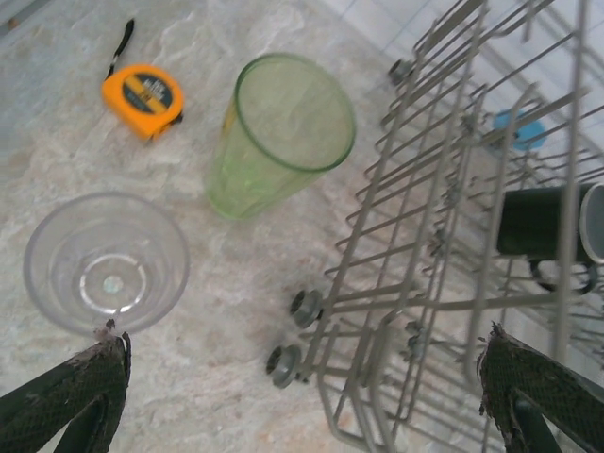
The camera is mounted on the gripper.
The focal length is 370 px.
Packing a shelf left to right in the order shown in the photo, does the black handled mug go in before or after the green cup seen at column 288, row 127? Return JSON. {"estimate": "after"}
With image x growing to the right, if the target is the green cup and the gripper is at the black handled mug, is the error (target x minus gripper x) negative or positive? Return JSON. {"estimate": "negative"}
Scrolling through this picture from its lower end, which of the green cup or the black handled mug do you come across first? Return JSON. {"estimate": "the black handled mug"}
